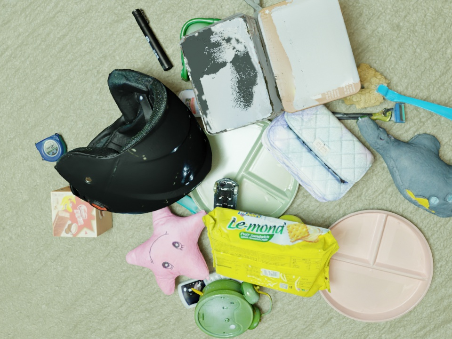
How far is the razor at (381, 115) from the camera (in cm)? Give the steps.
Opposite edges: (332, 112), (404, 112)
Physical size across the view ~ 13.7 cm
Size in pixels = 404 - 332 = 72 px
Focal length ~ 430 px
Distance from the camera = focal length * physical size / size in pixels = 430 * 13.7 / 72 = 81.8 cm
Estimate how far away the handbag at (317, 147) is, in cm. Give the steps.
Opposite edges: (280, 114), (352, 186)
Physical size across the view ~ 18.8 cm
Size in pixels = sqrt((352 - 280)**2 + (186 - 114)**2) = 102 px
Distance from the camera = focal length * physical size / size in pixels = 430 * 18.8 / 102 = 79.3 cm
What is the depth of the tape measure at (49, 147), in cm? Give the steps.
Opposite edges: (40, 154), (64, 142)
Physical size across the view ~ 5.7 cm
Size in pixels = sqrt((64 - 40)**2 + (154 - 142)**2) = 27 px
Distance from the camera = focal length * physical size / size in pixels = 430 * 5.7 / 27 = 90.8 cm
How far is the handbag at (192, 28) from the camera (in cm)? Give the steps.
Opposite edges: (214, 18), (182, 80)
Physical size across the view ~ 13.3 cm
Size in pixels = sqrt((214 - 182)**2 + (80 - 18)**2) = 70 px
Distance from the camera = focal length * physical size / size in pixels = 430 * 13.3 / 70 = 81.7 cm
